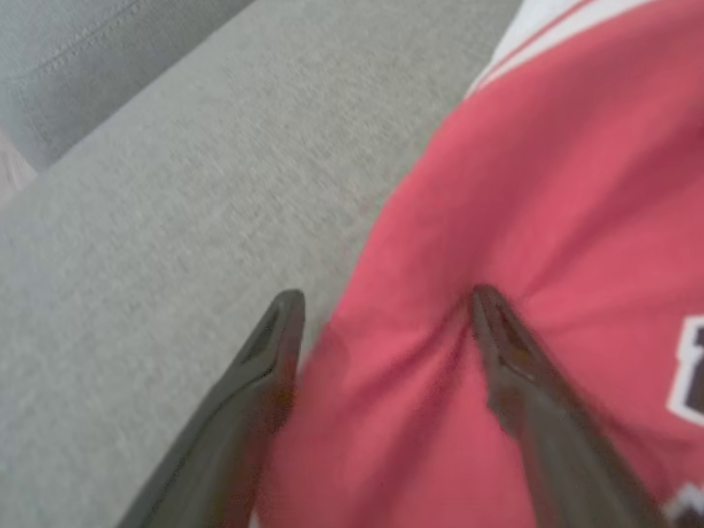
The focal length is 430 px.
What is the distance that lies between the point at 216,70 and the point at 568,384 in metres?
0.17

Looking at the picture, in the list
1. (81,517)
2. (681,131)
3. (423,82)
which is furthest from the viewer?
(423,82)

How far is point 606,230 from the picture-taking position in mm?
88

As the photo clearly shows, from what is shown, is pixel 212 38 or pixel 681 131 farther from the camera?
pixel 212 38

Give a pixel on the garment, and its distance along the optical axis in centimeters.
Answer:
(616, 191), 8.5 centimeters

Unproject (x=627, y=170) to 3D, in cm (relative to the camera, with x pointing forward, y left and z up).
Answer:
(8.3, -5.6, 1.9)

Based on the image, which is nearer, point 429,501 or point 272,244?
point 429,501

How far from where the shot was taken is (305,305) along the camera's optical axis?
4.33 inches

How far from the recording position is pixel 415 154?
11.9cm

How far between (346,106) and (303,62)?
1.37 inches

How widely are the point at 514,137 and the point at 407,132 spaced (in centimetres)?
4.3

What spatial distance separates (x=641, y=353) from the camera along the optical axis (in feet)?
0.26

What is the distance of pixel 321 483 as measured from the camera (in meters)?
0.09

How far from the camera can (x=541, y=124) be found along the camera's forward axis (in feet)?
0.28

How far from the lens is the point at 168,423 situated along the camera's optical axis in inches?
4.26

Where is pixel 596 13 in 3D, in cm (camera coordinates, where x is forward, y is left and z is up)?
(8.5, -5.1, 5.3)

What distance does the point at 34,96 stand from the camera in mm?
330

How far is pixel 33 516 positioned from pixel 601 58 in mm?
169
